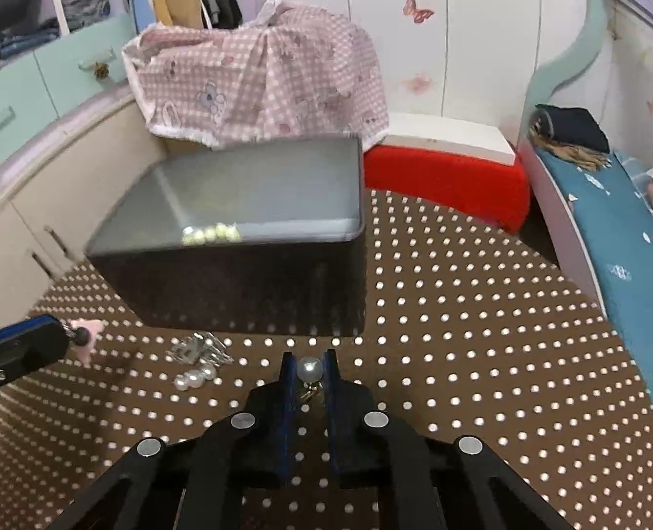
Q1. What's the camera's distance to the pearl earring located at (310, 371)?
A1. ~0.112 metres

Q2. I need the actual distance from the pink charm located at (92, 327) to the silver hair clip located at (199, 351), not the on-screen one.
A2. ~0.062 metres

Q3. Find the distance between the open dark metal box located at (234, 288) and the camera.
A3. ~0.129 metres

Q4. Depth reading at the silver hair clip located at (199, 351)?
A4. ~0.152 metres

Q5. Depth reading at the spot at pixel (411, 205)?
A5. ~0.223 metres

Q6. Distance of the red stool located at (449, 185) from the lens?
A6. ~1.066 metres

